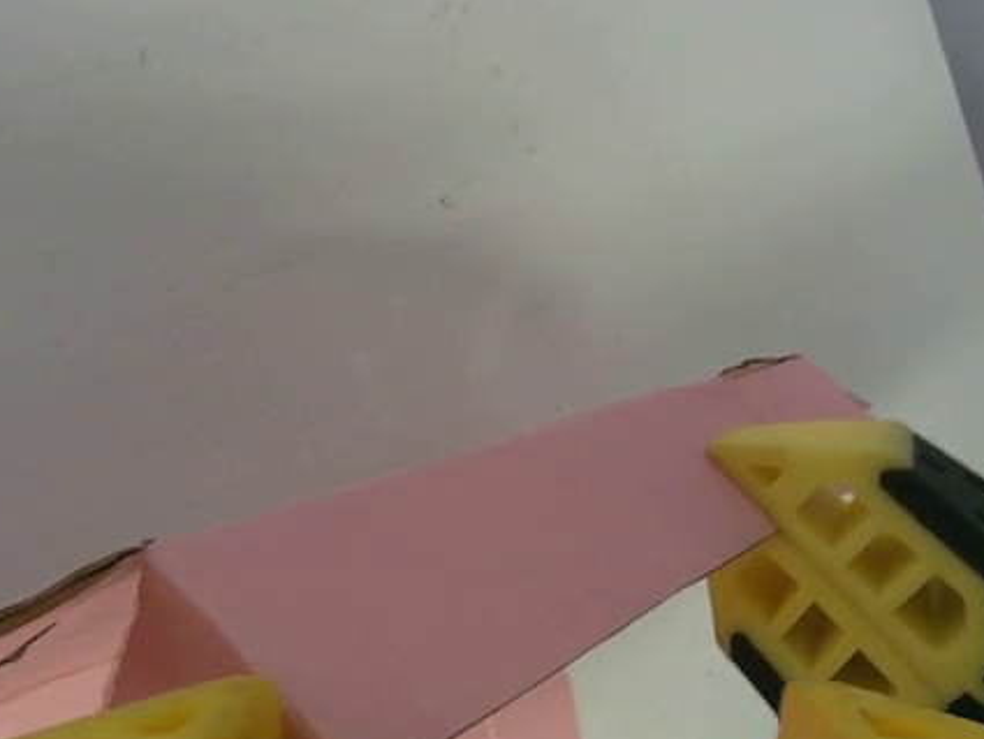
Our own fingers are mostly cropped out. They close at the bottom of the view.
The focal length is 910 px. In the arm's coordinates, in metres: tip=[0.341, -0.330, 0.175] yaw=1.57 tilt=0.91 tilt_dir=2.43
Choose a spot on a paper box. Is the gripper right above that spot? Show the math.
Paper box: at (473, 571)
Spot straight below the gripper: (458, 705)
Gap right in the image ≈ 0.007 m
Gap up in the image ≈ 0.014 m
Image right, in the arm's axes = (cos(yaw), sin(yaw)) = (cos(1.57), sin(1.57)) = (0.001, 1.000)
Image up, in the arm's axes = (-sin(yaw), cos(yaw)) = (-1.000, 0.001)
Move = gap right * image right + gap up * image up = 0.007 * (0.001, 1.000) + 0.014 * (-1.000, 0.001) = (-0.014, 0.007) m
New position = tip + move = (0.341, -0.330) + (-0.014, 0.007) = (0.327, -0.323) m
Length of the move = sqrt((-0.014)^2 + 0.007^2) = 0.016 m
Lined up (within 0.02 m)? 0.016 < 0.02, so yes
